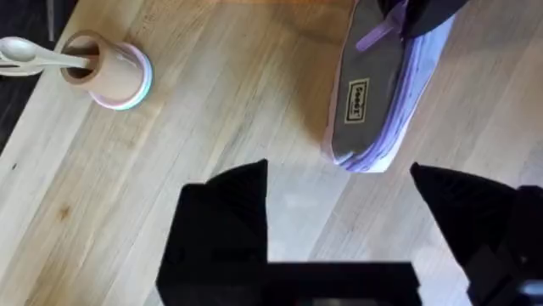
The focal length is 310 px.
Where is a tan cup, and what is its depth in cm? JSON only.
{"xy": [114, 81], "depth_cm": 32.7}
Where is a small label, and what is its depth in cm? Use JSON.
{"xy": [355, 114], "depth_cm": 26.6}
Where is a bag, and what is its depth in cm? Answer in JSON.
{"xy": [393, 47], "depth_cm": 23.3}
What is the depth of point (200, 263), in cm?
9.9
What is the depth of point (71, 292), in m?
0.37
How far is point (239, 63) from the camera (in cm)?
35.5
